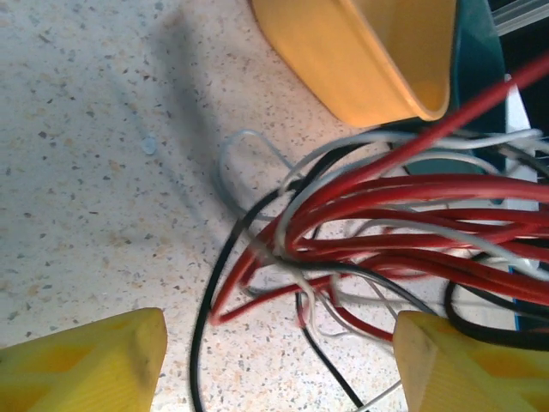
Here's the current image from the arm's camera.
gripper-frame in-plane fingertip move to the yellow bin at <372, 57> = 50 millimetres to the right, then 62 millimetres up
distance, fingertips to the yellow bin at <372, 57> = 154 millimetres
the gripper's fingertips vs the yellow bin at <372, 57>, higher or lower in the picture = lower
